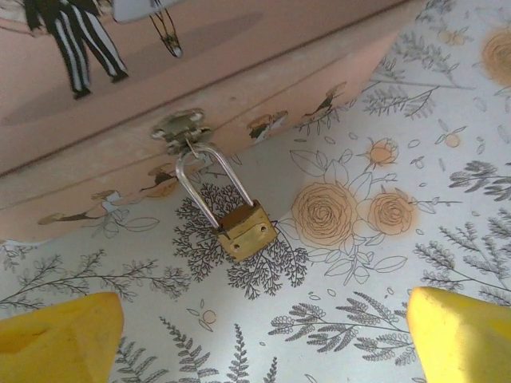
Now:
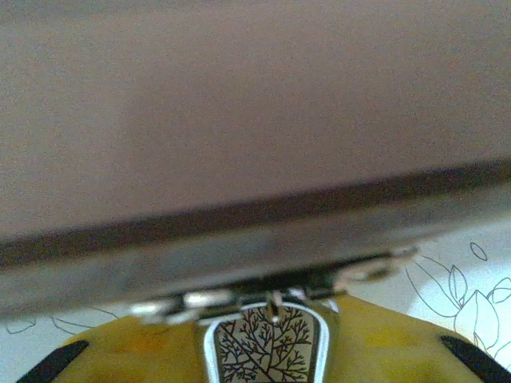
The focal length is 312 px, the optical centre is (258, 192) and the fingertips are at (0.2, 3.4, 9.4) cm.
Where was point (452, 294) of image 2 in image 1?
[319, 164]
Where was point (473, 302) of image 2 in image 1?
[332, 166]
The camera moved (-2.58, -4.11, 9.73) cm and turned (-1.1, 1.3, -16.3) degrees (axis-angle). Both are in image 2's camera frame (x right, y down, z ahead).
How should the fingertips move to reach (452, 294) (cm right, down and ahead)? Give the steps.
In image 1: (319, 164)
Lens distortion: small
Without the rotation = (319, 164) rotated by (1.1, -1.3, 16.3) degrees = (318, 175)
Disparity in x = 318 − 452 = -134 px
Pixels from centre = 318 − 258 = 60 px
Depth = (focal length × move right − pixels from centre × move ahead) / disparity = (312 × (-2.58) − 60 × 9.73) / (-134) = (-804.96 − 583.8) / (-134) = -1388.76 / (-134) = 10.4 cm
Right of the camera = (x − centre x) × depth / focal length = (452 − 258) × 10.4 / 312 = 6.5 cm
Down from the camera = (y − centre y) × depth / focal length = (294 − 192) × 10.4 / 312 = 3.4 cm
Offset = (right, down, depth) − fingertips = (6.5, 3.4, 10.4) − (0.2, 3.4, 9.4) = (6.3, 0.0, 1.0) cm
Is that point where the fingertips would close? no
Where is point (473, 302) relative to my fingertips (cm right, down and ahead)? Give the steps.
In image 1: (332, 166)
Lens distortion: small
Without the rotation = (332, 166) rotated by (1.1, -1.3, 16.3) degrees = (330, 181)
Disparity in x = 330 − 473 = -143 px
Pixels from centre = 330 − 258 = 72 px
Depth = (focal length × move right − pixels from centre × move ahead) / disparity = (312 × (-2.58) − 72 × 9.73) / (-143) = (-804.96 − 700.56) / (-143) = -1505.52 / (-143) = 10.5 cm
Right of the camera = (x − centre x) × depth / focal length = (473 − 258) × 10.5 / 312 = 7.2 cm
Down from the camera = (y − centre y) × depth / focal length = (302 − 192) × 10.5 / 312 = 3.7 cm
Offset = (right, down, depth) − fingertips = (7.2, 3.7, 10.5) − (0.2, 3.4, 9.4) = (7.0, 0.3, 1.1) cm
Is that point where the fingertips would close? no
